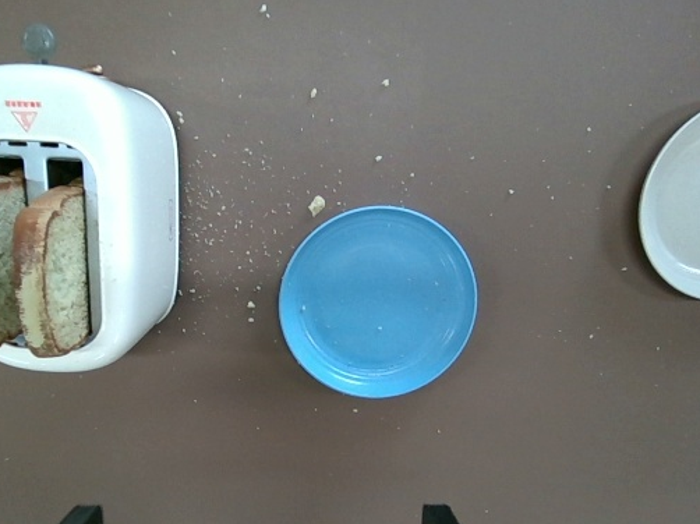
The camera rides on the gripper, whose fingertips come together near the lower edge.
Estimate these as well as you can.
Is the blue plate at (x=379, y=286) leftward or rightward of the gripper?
Right.
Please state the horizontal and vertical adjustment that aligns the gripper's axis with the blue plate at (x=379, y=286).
0.092 m right and 0.055 m up.
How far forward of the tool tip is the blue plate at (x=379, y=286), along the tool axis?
0.393 m.
